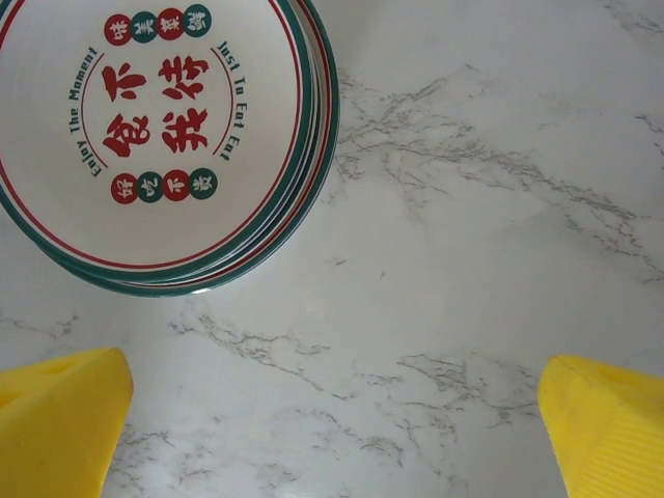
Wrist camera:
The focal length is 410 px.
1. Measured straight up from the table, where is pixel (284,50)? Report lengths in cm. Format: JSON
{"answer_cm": 3.9}
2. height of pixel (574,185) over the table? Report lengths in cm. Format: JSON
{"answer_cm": 0.0}
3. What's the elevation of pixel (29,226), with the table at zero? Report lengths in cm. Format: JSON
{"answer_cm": 4.1}
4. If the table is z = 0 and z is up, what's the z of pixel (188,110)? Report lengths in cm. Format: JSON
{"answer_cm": 3.1}
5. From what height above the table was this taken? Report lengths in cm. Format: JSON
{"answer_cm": 23.4}
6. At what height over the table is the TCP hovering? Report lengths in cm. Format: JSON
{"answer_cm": 13.9}
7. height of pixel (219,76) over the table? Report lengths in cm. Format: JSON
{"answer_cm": 3.1}
